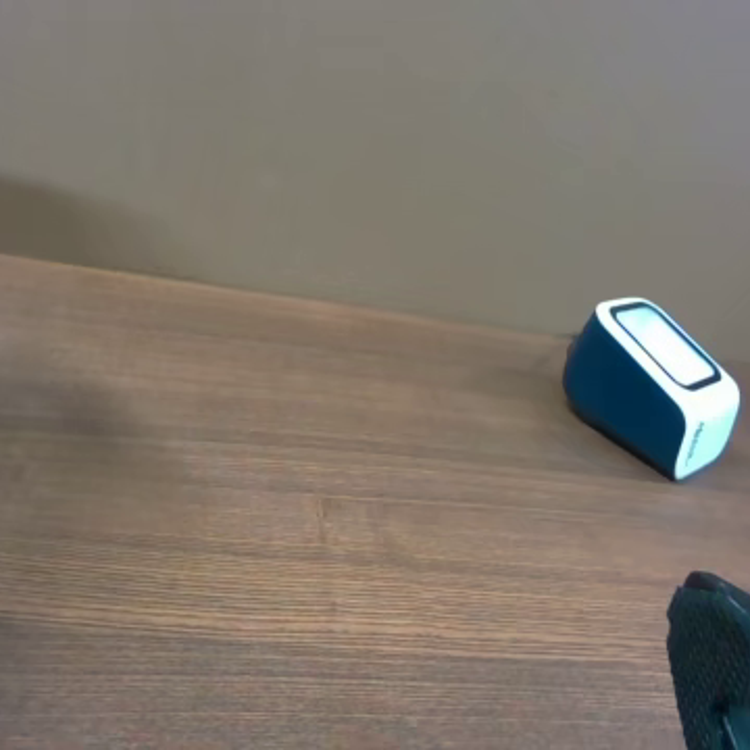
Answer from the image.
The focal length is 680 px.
- What's the approach-axis offset to the scanner from the fingertips? Roughly is fine. Don't use digits.
- thirty-four centimetres
- left or right for the scanner
- right
